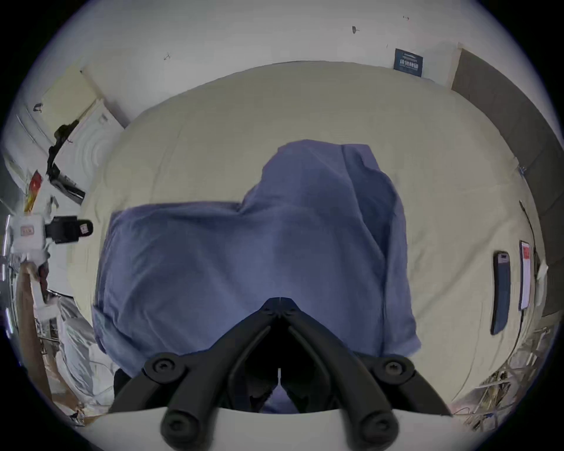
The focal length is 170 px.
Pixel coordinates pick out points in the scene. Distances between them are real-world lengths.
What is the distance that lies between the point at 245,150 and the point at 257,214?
14.0 cm

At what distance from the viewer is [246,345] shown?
0.057m

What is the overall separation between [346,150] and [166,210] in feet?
1.000

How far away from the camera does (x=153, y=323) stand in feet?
0.559

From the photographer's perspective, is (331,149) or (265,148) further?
(265,148)

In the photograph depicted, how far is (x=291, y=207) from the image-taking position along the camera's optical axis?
0.200m

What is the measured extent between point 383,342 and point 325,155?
0.259 meters

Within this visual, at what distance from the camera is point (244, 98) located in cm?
37.2

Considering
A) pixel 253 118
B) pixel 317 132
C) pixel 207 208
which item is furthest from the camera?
pixel 253 118

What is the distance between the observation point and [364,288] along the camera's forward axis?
6.04 inches

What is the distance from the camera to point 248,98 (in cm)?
36.7

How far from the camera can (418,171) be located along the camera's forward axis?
7.93 inches

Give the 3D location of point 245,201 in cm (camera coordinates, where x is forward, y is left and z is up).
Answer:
(22.3, 5.0, 3.3)

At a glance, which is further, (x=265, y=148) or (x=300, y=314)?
(x=265, y=148)

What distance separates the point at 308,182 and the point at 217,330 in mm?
219

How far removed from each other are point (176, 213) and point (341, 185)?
243mm

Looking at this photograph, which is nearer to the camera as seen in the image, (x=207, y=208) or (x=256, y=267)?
(x=256, y=267)

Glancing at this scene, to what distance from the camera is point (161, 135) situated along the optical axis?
1.279ft

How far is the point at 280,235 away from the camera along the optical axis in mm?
189

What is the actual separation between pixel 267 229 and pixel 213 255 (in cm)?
7.8

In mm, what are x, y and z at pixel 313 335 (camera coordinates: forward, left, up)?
(63, -14, -49)

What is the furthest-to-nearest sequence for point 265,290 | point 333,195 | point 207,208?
1. point 207,208
2. point 333,195
3. point 265,290

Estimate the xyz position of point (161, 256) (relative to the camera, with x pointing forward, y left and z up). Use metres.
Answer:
(0.204, 0.180, -0.045)
